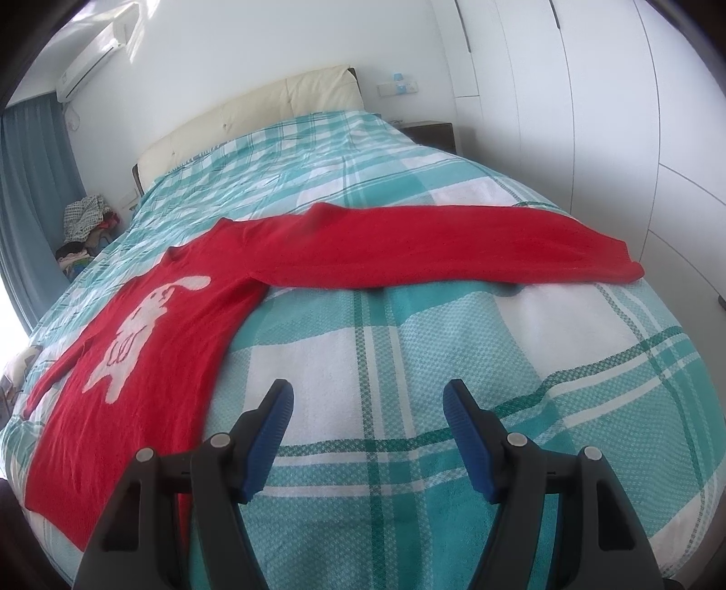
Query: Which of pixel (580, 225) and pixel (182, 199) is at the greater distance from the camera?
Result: Pixel (182, 199).
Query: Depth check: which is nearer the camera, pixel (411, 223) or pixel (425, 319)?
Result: Pixel (425, 319).
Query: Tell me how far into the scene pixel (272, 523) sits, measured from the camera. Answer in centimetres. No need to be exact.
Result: 10 centimetres.
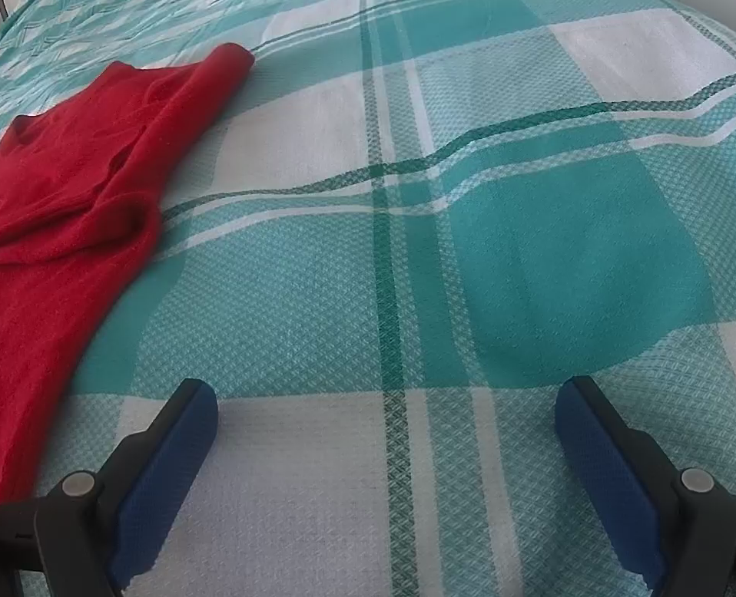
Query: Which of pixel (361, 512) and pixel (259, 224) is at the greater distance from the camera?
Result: Pixel (259, 224).
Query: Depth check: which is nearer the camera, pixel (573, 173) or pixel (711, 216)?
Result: Pixel (711, 216).
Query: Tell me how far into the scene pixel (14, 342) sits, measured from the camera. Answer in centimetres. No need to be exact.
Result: 14 centimetres.
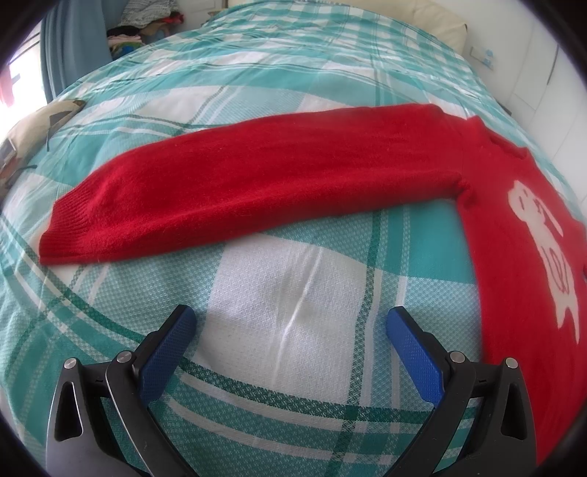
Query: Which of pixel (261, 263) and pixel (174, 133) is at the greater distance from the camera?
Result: Pixel (174, 133).
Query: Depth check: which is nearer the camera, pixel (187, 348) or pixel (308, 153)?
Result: Pixel (187, 348).
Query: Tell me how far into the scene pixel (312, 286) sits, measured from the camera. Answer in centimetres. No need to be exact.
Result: 10 centimetres.
